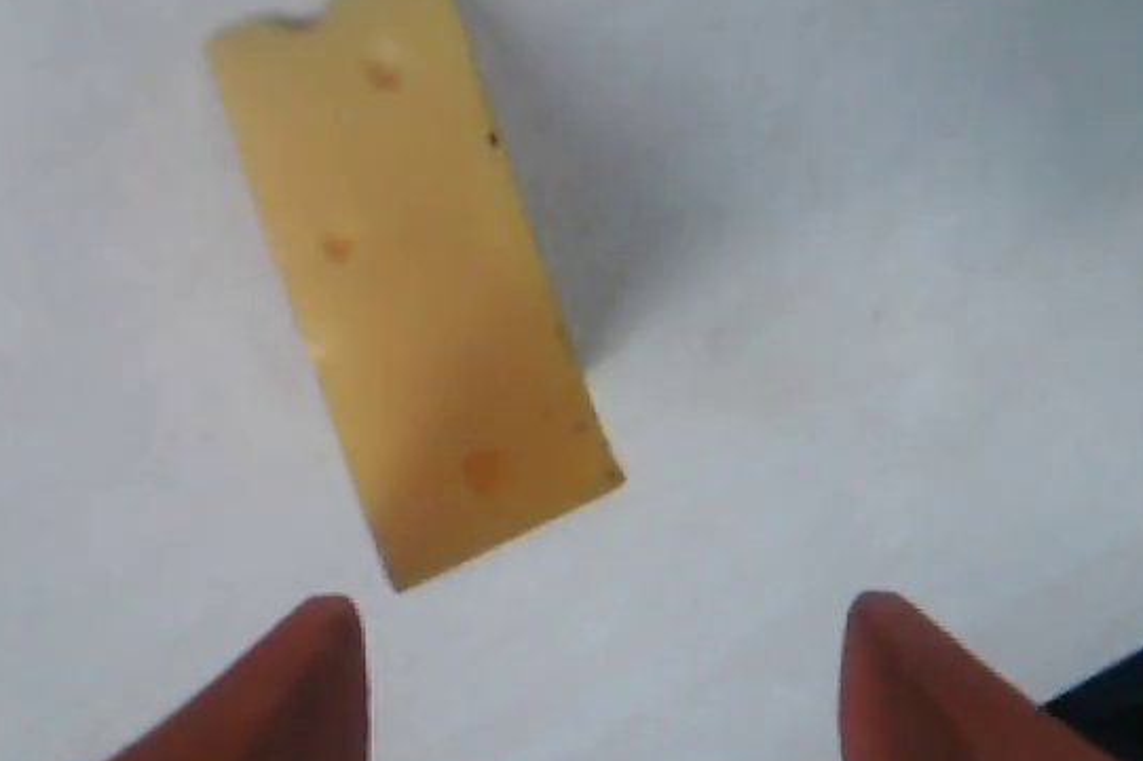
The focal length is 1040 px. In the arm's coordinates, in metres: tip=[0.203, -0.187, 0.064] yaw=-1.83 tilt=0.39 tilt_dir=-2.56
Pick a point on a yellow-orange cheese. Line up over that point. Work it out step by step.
Yellow-orange cheese: pixel (408, 275)
Going straight down, the gripper lands at: (485, 374)
Gap right in the image ≈ -0.013 m
Gap up in the image ≈ 0.035 m
Image right, in the arm's axes = (cos(yaw), sin(yaw)) = (cos(-1.83), sin(-1.83)) = (-0.256, -0.967)
Image up, in the arm's axes = (-sin(yaw), cos(yaw)) = (0.967, -0.256)
Move = gap right * image right + gap up * image up = -0.013 * (-0.256, -0.967) + 0.035 * (0.967, -0.256) = (0.037, 0.004) m
Target = tip + move = (0.203, -0.187) + (0.037, 0.004) = (0.240, -0.183) m
Distance to move = sqrt(0.037^2 + 0.004^2) = 0.037 m
Already lined up (within 0.02 m)? 0.037 >= 0.02, so no
